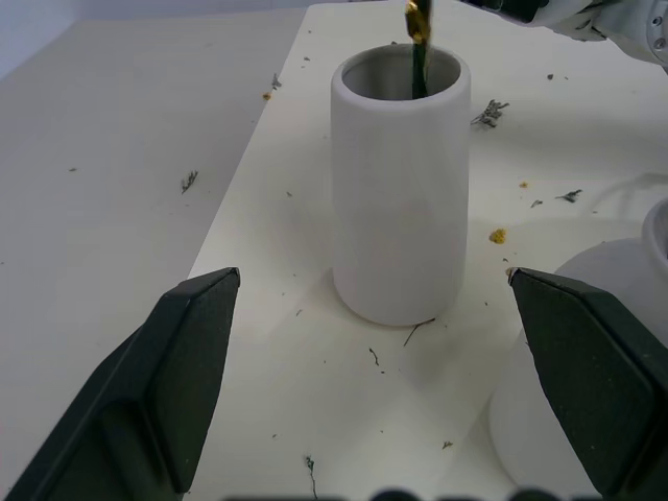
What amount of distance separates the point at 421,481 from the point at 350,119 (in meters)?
0.17

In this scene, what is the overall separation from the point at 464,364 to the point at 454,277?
0.158 feet

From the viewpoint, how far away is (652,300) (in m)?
0.10

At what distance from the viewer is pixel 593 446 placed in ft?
0.24

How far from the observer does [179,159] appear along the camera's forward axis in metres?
0.38

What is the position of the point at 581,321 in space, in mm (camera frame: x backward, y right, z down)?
(-75, 46, 13)

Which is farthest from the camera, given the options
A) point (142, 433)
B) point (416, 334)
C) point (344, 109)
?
point (416, 334)

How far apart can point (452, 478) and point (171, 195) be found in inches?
11.63

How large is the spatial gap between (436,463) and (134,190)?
321 mm

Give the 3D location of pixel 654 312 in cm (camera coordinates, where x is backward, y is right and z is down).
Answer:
(-10.3, 8.2, 1.5)

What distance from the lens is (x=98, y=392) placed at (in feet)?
0.20

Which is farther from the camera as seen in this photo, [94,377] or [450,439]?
[450,439]

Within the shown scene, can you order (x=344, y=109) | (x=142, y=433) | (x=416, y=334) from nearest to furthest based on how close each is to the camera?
1. (x=142, y=433)
2. (x=344, y=109)
3. (x=416, y=334)

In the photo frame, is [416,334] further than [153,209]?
No

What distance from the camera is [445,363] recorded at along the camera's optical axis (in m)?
0.23

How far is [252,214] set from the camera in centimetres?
32.2

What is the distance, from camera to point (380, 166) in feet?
0.54

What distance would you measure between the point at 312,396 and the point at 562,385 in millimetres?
159

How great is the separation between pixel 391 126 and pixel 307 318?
13.9cm

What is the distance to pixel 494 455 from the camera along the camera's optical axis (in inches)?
7.57

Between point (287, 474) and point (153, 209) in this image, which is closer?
point (287, 474)

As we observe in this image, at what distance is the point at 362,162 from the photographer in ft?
0.55

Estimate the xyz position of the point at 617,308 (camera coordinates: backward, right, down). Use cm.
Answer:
(-7.4, 5.2, 1.0)
